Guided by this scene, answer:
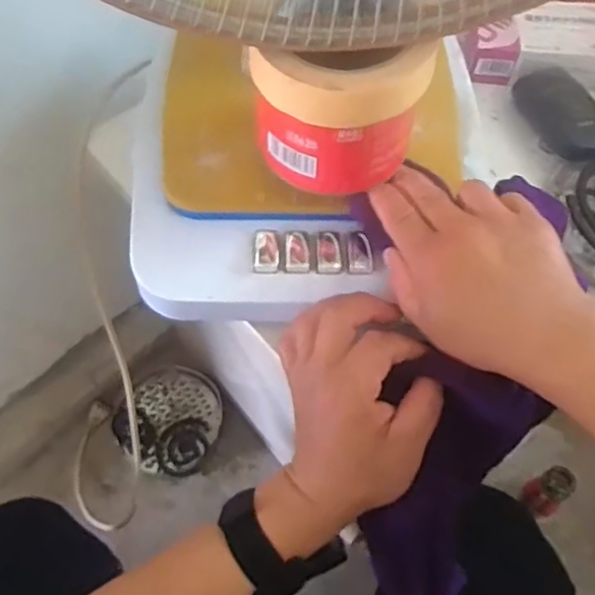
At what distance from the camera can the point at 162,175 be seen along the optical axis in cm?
43.3

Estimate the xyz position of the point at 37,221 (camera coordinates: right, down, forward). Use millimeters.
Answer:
(-295, -87, 694)

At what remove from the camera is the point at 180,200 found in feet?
1.413

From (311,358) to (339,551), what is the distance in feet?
0.479

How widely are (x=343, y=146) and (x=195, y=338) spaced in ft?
1.866

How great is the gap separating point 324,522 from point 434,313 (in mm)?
137

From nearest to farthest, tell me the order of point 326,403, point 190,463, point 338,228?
point 326,403, point 338,228, point 190,463

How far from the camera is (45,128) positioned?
0.642 meters

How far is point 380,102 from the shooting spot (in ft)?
1.067

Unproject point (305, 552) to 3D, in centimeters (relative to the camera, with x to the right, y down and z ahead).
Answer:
(0.3, 14.4, 38.6)

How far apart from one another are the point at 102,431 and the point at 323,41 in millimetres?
713

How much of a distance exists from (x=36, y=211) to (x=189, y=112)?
329 millimetres

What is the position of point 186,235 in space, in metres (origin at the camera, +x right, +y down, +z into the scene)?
(-0.077, -0.044, 0.430)

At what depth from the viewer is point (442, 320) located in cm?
36.7

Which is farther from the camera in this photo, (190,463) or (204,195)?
(190,463)

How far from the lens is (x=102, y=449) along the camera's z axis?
88.1 centimetres

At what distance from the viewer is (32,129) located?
0.634 m

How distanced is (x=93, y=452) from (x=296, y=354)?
0.578 metres

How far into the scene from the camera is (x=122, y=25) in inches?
24.82

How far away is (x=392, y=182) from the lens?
1.347ft

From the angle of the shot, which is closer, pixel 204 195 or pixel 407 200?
pixel 407 200

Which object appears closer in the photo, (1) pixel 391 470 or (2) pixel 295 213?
(1) pixel 391 470

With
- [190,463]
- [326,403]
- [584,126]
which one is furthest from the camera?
[190,463]
